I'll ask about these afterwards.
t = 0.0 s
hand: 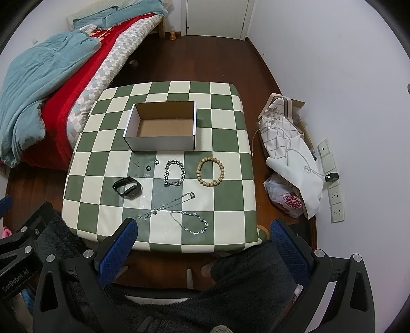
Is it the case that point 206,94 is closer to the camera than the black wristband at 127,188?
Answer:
No.
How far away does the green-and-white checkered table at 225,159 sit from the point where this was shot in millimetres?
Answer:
422 mm.
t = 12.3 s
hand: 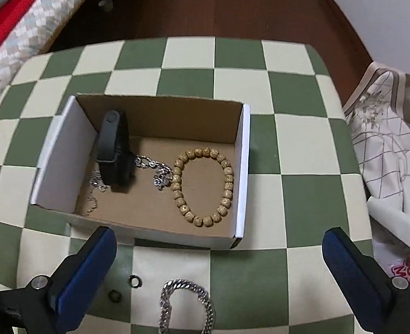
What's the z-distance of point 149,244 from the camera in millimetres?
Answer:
233 mm.
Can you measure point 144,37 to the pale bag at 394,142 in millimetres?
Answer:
1101 mm.
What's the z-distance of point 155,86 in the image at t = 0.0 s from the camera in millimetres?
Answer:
516 mm.
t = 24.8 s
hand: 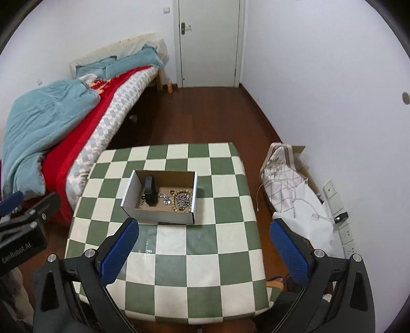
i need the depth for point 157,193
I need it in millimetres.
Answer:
451 mm.
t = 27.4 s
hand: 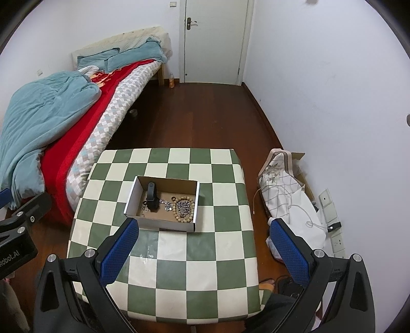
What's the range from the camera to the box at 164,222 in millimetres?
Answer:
359 mm.
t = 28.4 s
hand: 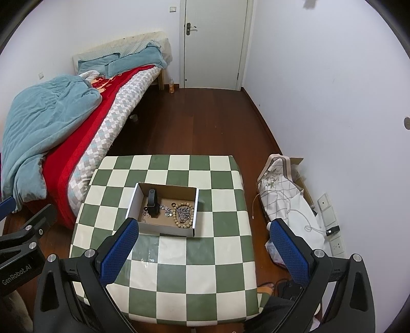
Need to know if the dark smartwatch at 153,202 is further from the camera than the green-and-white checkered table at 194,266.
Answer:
Yes.
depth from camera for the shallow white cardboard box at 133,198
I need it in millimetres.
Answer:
399 mm.
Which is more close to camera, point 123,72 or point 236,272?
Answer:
Point 236,272.
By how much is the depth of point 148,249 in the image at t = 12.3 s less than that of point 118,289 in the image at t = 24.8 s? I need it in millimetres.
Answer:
35 mm.
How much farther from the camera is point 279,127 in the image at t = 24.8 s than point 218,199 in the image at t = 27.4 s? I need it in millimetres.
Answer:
727 mm.
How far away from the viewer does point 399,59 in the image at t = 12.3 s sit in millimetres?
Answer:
687 mm.
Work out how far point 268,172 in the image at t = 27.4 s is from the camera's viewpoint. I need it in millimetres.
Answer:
832 mm.
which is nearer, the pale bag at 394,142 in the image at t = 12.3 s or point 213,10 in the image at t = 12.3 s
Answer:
The pale bag at 394,142 in the image at t = 12.3 s.
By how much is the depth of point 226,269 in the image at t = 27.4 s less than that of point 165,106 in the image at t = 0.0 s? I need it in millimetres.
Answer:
71 mm.
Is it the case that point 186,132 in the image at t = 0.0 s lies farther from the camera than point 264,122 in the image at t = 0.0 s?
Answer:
No.
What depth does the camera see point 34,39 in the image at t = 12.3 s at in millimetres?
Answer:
431 mm.
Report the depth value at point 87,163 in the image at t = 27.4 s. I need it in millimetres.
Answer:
536 mm.
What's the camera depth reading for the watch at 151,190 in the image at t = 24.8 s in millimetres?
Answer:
401 mm.
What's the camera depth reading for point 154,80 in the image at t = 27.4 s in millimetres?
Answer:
2002 mm.
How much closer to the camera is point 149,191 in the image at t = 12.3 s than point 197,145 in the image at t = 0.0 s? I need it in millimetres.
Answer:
174 mm.
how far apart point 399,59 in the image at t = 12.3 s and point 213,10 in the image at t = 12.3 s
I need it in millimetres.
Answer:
957 mm.
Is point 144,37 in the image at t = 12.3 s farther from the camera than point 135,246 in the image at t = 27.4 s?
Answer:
Yes.
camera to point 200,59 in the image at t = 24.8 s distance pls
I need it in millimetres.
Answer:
1786 mm.
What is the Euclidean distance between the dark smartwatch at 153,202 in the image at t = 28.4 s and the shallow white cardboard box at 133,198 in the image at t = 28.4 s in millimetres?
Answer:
55 mm.
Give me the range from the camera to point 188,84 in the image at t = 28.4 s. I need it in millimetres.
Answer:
2089 mm.
